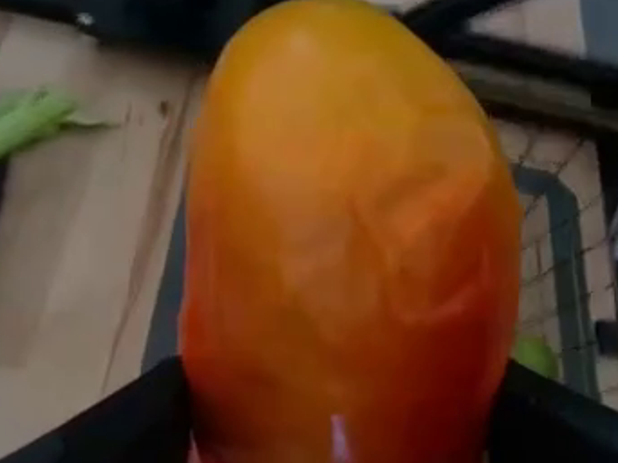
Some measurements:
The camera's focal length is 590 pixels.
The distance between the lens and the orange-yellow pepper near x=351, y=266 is 3 inches.
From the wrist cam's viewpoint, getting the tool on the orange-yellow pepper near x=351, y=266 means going up.
